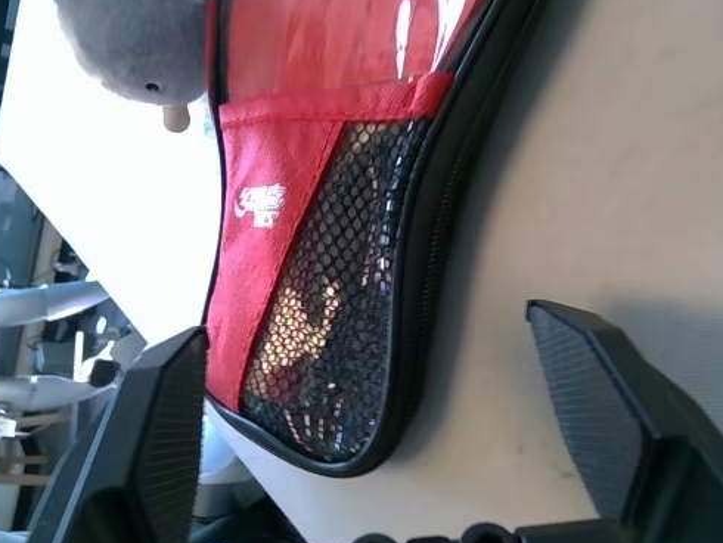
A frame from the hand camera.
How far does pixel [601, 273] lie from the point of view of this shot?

161 millimetres

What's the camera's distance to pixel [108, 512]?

75 millimetres

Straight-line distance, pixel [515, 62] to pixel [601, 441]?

119 millimetres

